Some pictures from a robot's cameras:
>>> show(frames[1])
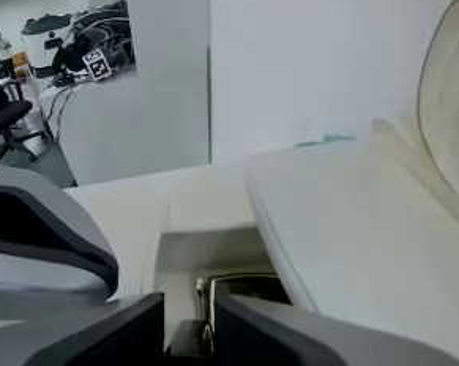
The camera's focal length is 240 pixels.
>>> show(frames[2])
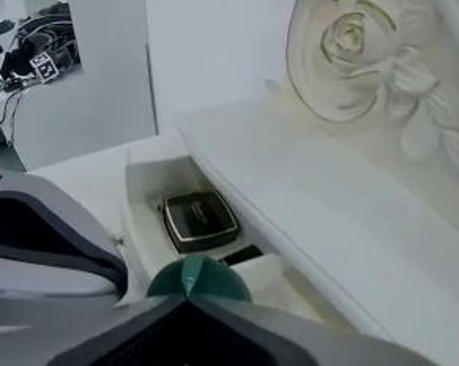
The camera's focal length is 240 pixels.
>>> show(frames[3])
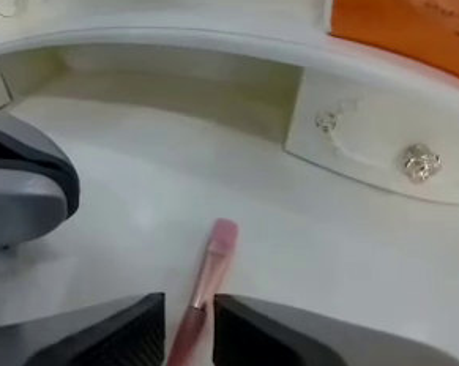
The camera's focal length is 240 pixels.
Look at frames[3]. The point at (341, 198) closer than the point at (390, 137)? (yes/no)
No
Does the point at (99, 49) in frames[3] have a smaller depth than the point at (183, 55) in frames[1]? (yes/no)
Yes
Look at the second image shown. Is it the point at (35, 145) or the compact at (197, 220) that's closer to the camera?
compact at (197, 220)
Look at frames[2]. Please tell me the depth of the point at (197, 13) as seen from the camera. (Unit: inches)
16.8
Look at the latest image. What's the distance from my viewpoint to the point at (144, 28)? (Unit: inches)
5.6
